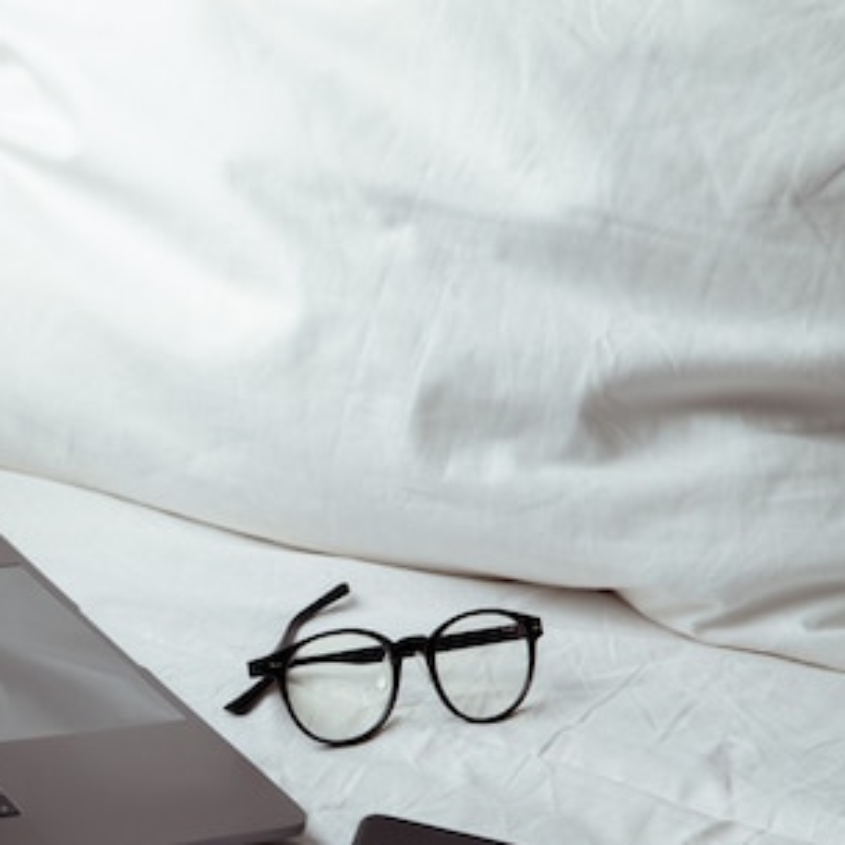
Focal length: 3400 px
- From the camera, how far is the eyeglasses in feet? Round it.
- About 5ft.
